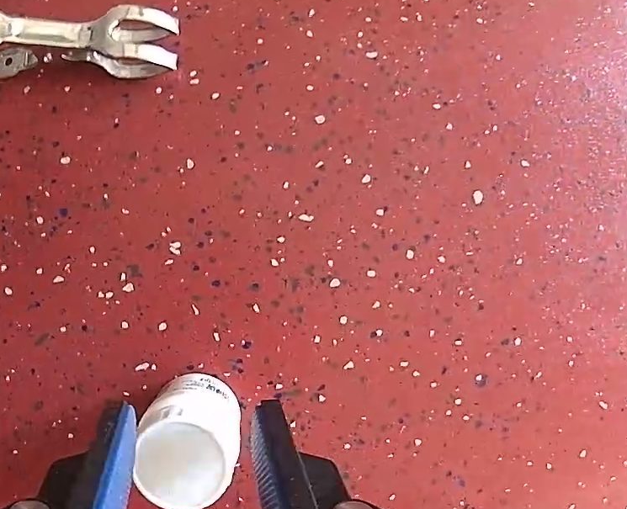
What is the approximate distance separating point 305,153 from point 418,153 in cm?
5.1

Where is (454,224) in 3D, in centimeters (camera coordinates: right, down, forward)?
(6.3, -1.3, 22.3)

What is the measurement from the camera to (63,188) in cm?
20.3

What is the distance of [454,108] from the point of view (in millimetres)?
228

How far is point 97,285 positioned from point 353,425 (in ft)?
0.41

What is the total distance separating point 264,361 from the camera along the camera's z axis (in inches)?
8.23

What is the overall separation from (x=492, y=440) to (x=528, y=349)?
0.04m

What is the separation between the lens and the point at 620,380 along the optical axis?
230 millimetres

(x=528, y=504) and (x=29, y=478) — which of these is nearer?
(x=29, y=478)

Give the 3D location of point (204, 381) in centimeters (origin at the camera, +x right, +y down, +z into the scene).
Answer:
(-4.1, 4.9, 19.2)

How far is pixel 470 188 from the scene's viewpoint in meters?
0.23

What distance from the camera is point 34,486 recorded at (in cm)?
19.1

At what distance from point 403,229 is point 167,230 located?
3.91 inches

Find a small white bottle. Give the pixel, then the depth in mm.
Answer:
[188,442], 138 mm

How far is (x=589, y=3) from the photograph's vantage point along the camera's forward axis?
24.5 cm

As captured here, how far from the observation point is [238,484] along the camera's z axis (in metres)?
0.20

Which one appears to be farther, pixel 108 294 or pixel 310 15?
pixel 310 15

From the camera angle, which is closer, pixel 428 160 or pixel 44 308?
pixel 44 308
